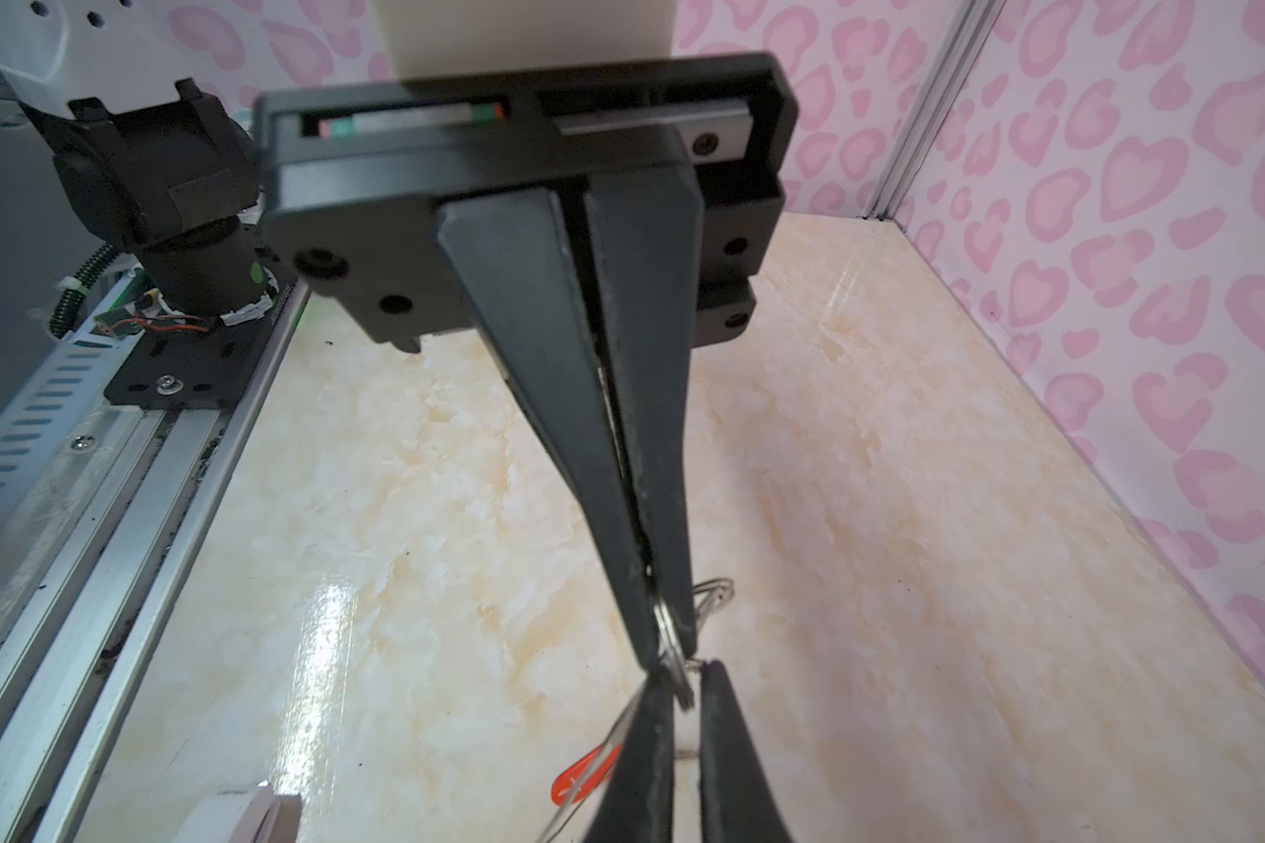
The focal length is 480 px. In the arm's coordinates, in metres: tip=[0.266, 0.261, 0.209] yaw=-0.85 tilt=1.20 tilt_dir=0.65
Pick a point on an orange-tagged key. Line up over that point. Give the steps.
Orange-tagged key: at (558, 796)
Where the gripper would land: (680, 689)
Offset right in the image ≈ -0.025 m
Offset up in the image ≈ 0.002 m
Image right, in the arm's axes = (cos(yaw), sin(yaw)) = (cos(-0.85), sin(-0.85)) = (0.660, -0.751)
Image up, in the arm's axes = (-sin(yaw), cos(yaw)) = (0.751, 0.660)
Move = offset right × image right + offset up × image up = -0.025 × (0.660, -0.751) + 0.002 × (0.751, 0.660) = (-0.015, 0.020) m
New position = tip + move = (0.266, 0.261) + (-0.015, 0.020) = (0.251, 0.281) m
Length of the move = √((-0.015)² + 0.020²) = 0.025 m
Lined up already (within 0.02 m)? 0.025 ≥ 0.02, so no
